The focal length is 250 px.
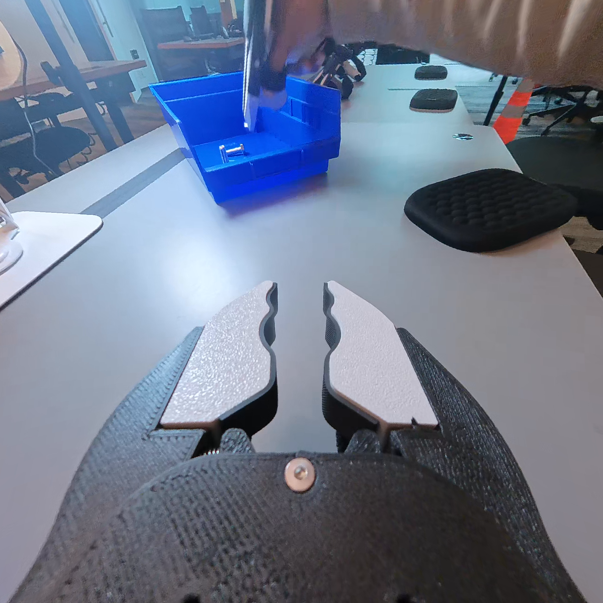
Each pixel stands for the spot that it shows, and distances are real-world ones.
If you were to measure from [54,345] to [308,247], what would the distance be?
25.0 centimetres

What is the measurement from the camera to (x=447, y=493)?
0.047m

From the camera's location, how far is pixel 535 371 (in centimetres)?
18.1

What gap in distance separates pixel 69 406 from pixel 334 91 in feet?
1.474

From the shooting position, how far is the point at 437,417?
0.212 feet

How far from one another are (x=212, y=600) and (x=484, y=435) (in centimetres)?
6.3

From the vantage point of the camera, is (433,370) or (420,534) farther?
(433,370)

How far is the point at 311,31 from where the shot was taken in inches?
11.55

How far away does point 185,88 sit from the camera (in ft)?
1.521

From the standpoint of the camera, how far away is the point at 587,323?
0.673ft

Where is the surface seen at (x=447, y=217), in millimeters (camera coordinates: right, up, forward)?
(162, 94, 282)

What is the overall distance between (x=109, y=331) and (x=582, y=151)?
5.012 feet

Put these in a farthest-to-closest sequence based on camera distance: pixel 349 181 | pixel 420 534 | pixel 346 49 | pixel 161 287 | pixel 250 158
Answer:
pixel 346 49, pixel 349 181, pixel 250 158, pixel 161 287, pixel 420 534

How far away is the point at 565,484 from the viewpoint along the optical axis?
0.138 metres

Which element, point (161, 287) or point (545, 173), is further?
point (545, 173)

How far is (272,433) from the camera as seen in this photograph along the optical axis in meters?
0.163

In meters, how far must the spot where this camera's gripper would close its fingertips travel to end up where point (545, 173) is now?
1.146

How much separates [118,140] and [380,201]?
3490 millimetres

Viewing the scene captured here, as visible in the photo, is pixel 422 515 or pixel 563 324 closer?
pixel 422 515

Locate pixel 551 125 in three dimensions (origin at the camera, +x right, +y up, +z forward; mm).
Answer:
(2319, 1635, 2345)

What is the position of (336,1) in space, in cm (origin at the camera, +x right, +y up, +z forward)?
(3.7, 31.9, 26.9)

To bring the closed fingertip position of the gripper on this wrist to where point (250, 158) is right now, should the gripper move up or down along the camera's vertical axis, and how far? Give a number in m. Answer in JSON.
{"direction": "up", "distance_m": 0.179}

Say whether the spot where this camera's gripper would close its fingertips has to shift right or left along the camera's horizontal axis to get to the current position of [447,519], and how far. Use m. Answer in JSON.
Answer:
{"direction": "right", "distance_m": 0.026}

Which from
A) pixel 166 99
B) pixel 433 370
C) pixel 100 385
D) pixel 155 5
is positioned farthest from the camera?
pixel 155 5

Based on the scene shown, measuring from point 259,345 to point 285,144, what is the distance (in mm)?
530

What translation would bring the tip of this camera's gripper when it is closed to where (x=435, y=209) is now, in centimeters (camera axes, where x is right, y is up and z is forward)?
(15.6, 9.8, 15.0)

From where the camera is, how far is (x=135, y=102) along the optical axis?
13.592 feet
